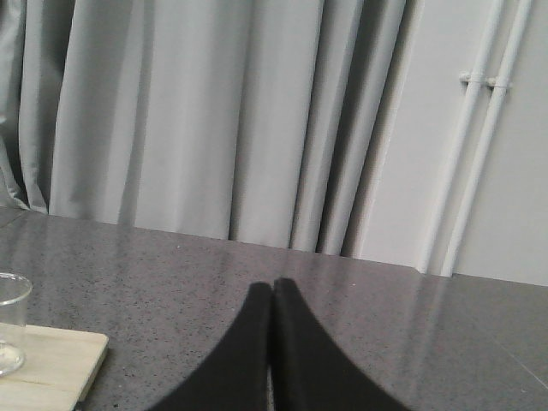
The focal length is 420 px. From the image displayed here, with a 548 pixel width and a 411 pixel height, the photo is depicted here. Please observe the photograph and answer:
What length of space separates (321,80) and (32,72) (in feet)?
1.445

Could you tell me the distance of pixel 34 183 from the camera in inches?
26.38

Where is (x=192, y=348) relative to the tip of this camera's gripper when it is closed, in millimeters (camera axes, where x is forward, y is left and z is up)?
(290, 83, -115)

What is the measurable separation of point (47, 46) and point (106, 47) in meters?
0.082

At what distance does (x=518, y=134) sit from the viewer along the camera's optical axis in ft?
2.429

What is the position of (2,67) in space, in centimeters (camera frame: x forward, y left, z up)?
(61.3, 39.9, 18.7)

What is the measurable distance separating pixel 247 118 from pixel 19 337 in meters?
0.480

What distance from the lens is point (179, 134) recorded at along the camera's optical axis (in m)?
0.694

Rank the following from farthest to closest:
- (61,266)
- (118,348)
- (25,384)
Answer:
(61,266) → (118,348) → (25,384)

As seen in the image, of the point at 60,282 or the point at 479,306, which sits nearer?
the point at 60,282

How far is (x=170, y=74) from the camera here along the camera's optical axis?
68.7cm

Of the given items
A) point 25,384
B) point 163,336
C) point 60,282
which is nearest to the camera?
point 25,384

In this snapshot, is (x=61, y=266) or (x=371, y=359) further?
(x=61, y=266)

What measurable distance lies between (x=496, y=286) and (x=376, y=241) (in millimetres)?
232

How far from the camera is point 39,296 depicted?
1.460 feet

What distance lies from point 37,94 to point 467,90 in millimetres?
681

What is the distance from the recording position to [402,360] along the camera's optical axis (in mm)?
459

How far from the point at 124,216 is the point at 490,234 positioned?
0.659 meters

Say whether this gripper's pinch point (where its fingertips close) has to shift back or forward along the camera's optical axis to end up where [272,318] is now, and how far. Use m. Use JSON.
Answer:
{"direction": "back", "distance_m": 0.026}

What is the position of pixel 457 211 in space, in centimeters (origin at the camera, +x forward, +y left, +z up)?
(75.4, -32.3, -2.8)

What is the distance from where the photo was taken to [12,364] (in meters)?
0.306

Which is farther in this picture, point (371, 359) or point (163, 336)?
point (371, 359)

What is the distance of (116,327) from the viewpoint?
16.44 inches

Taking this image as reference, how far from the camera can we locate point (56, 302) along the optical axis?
0.440 metres

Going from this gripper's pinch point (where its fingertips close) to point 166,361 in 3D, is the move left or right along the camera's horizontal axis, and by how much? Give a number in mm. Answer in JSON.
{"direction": "left", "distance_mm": 100}

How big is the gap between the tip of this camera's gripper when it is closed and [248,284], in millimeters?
466

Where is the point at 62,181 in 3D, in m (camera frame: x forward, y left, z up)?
(0.673, 0.342, 0.023)
